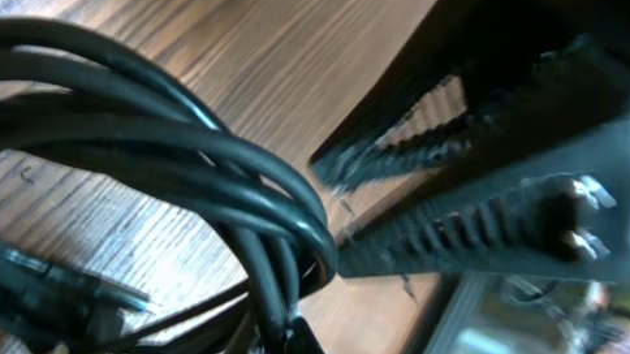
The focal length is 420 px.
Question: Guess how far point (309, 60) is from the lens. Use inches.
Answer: around 8.7 inches

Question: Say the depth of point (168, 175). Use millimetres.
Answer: around 73 millimetres

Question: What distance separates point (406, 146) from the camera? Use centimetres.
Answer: around 15.0 centimetres

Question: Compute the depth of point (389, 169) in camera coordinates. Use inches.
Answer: around 5.9 inches

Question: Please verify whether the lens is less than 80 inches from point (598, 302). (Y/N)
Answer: Y

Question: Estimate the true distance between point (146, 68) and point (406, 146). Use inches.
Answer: around 3.9 inches

